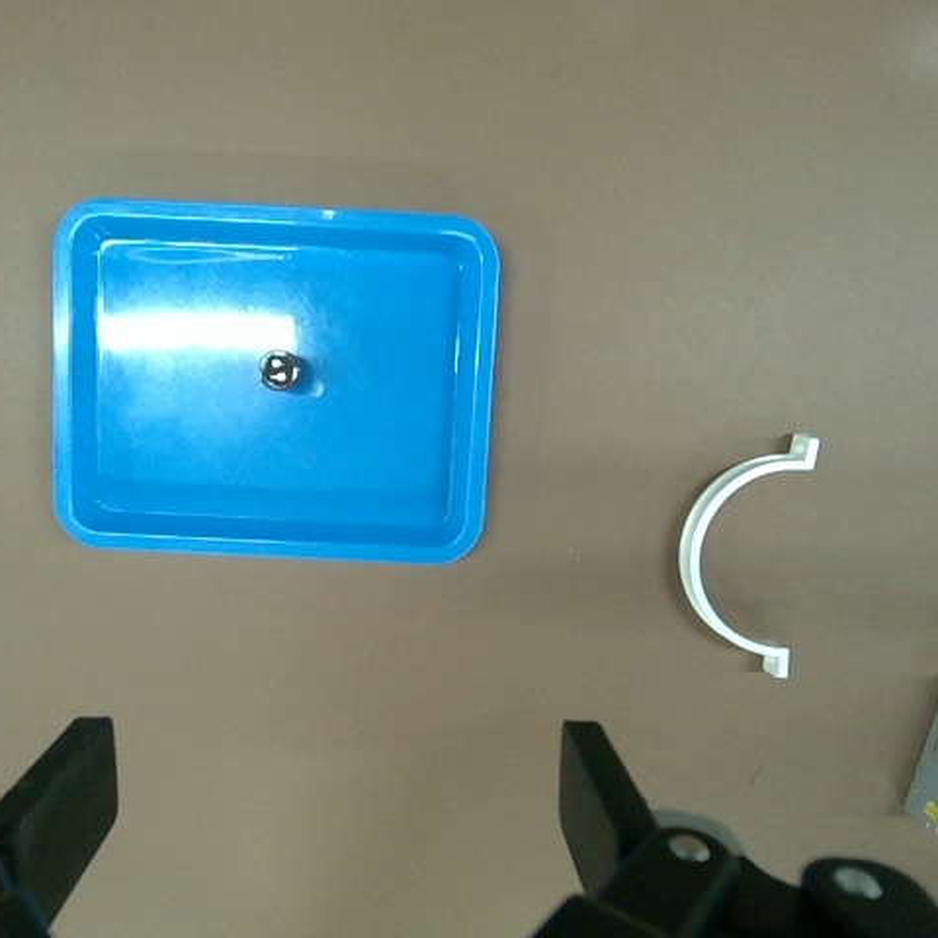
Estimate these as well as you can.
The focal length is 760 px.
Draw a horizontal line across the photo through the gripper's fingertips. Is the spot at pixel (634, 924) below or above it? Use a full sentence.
The spot at pixel (634, 924) appears below the gripper's fingertips in the photo.
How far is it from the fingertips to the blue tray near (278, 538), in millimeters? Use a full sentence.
The gap from the gripper tips to the blue tray is around 435 mm.
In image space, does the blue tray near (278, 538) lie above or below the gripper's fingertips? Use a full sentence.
In the photo, the blue tray near (278, 538) is above the gripper's fingertips.
